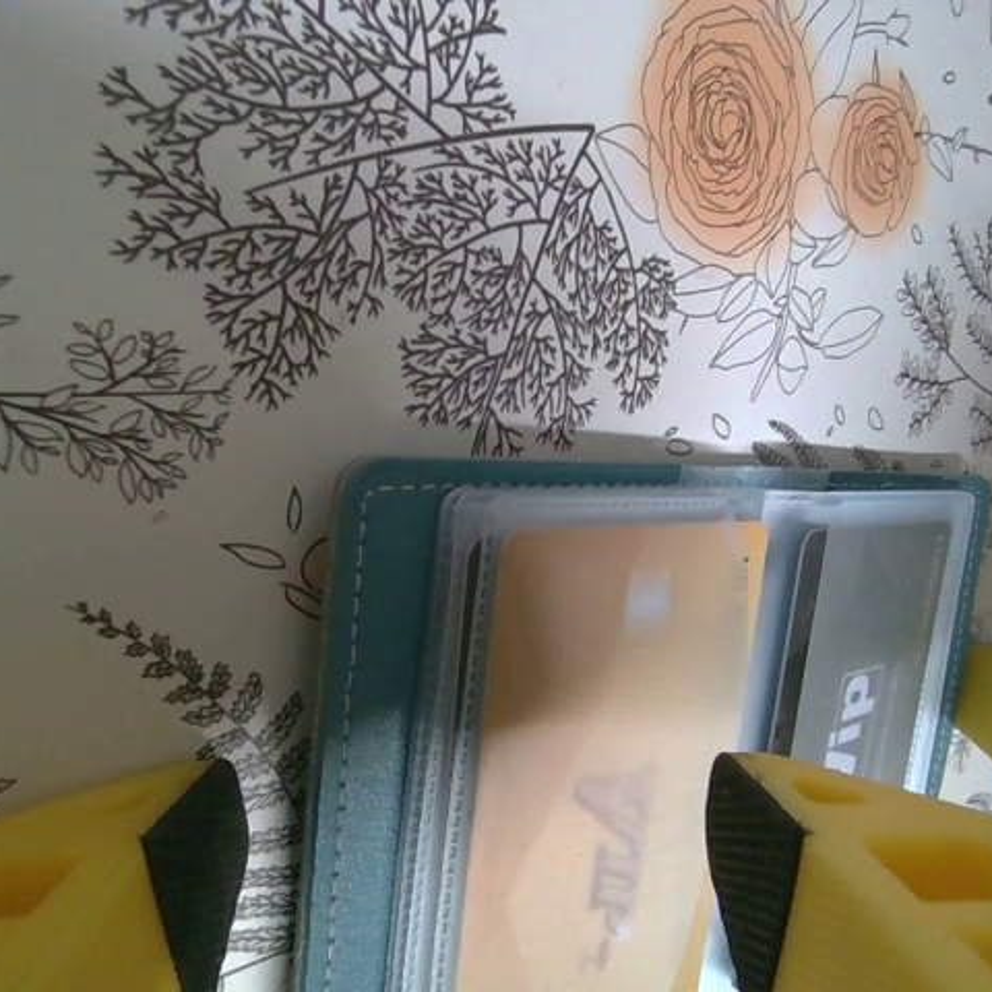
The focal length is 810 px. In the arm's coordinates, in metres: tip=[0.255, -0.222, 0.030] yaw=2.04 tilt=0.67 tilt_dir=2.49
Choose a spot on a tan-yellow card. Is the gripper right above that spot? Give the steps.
Tan-yellow card: pixel (616, 705)
Spot straight below the gripper: (437, 766)
Offset right in the picture ≈ 0.028 m
Offset up in the picture ≈ 0.002 m
Picture right, in the arm's axes = (cos(yaw), sin(yaw)) = (cos(2.04), sin(2.04)) = (-0.452, 0.892)
Picture up, in the arm's axes = (-sin(yaw), cos(yaw)) = (-0.892, -0.452)
Move = offset right * picture right + offset up * picture up = 0.028 * (-0.452, 0.892) + 0.002 * (-0.892, -0.452) = (-0.014, 0.024) m
Target = tip + move = (0.255, -0.222) + (-0.014, 0.024) = (0.241, -0.198) m
Length of the move = sqrt((-0.014)^2 + 0.024^2) = 0.028 m
Lined up (within 0.02 m)? 0.028 >= 0.02, so no
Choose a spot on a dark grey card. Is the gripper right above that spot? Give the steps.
Dark grey card: pixel (875, 662)
Spot straight below the gripper: (437, 766)
Offset right in the picture ≈ 0.097 m
Offset up in the picture ≈ -0.010 m (measured parallel to the ground, though from here the point appears above the landing spot)
Picture right, in the arm's axes = (cos(yaw), sin(yaw)) = (cos(2.04), sin(2.04)) = (-0.452, 0.892)
Picture up, in the arm's axes = (-sin(yaw), cos(yaw)) = (-0.892, -0.452)
Move = offset right * picture right + offset up * picture up = 0.097 * (-0.452, 0.892) + (-0.010) * (-0.892, -0.452) = (-0.035, 0.091) m
Target = tip + move = (0.255, -0.222) + (-0.035, 0.091) = (0.220, -0.131) m
Length of the move = sqrt((-0.035)^2 + 0.091^2) = 0.097 m
Lined up (within 0.02 m)? 0.097 >= 0.02, so no
